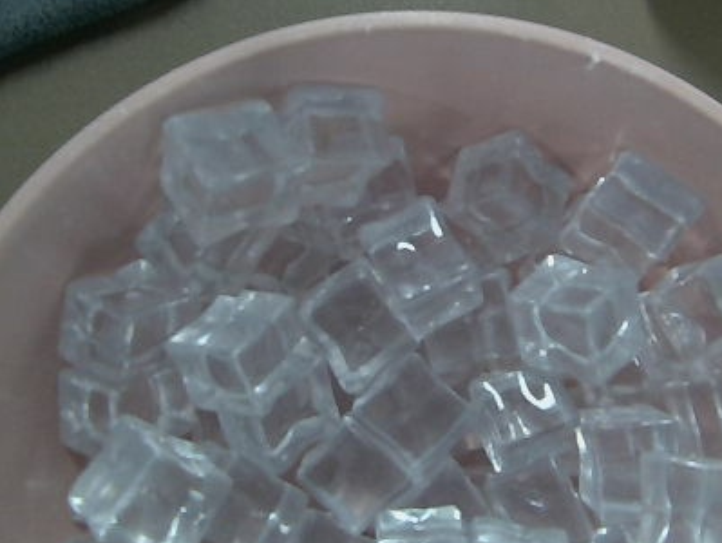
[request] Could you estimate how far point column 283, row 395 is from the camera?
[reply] Estimated at 19.9 centimetres.
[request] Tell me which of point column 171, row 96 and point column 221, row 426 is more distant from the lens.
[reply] Point column 221, row 426, I'd say.
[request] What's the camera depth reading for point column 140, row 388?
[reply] 19.4 centimetres, roughly.
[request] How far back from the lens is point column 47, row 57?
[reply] I'd say 26.4 centimetres.
